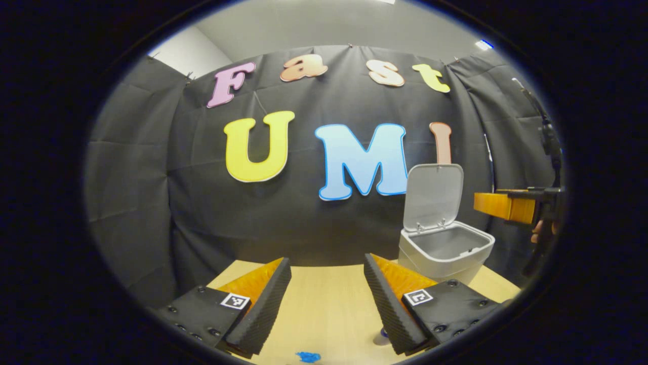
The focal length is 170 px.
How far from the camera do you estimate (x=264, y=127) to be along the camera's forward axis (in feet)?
2.051

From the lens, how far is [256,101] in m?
0.622

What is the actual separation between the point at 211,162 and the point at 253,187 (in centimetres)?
27.2

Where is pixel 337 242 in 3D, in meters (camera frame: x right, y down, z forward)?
(0.060, 0.264, 0.640)

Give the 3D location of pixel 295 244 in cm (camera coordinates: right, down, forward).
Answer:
(-11.9, 27.8, 64.2)

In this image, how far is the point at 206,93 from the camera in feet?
2.041

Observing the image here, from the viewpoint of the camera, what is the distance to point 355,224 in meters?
0.634

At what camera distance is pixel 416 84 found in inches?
23.47

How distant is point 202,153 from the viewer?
0.629 m

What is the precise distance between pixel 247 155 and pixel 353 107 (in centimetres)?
51.4

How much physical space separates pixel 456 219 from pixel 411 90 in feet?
2.364

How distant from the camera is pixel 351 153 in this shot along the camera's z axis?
2.009 ft

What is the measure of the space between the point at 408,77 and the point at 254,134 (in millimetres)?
872

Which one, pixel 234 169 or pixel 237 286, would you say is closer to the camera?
pixel 237 286

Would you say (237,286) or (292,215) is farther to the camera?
(292,215)

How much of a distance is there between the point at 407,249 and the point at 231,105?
97.1 cm

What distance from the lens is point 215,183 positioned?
24.87 inches

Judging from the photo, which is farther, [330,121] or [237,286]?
[330,121]

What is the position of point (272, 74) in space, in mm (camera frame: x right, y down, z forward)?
(-262, -655, 615)

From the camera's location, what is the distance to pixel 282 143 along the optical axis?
2.037ft

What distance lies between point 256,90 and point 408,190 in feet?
2.669
